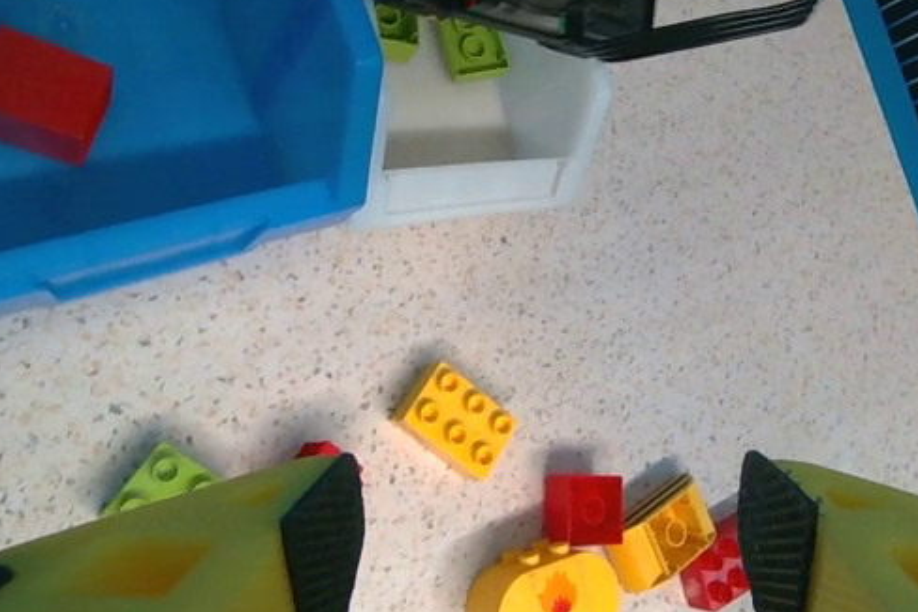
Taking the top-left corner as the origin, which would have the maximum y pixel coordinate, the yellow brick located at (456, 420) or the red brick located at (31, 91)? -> the yellow brick
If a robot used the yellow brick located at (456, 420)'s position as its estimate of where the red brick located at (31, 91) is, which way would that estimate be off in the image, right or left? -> right
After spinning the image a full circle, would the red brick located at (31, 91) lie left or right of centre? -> left
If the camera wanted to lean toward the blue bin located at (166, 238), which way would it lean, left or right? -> left
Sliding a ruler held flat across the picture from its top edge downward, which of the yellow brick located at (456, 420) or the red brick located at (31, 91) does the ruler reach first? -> the red brick
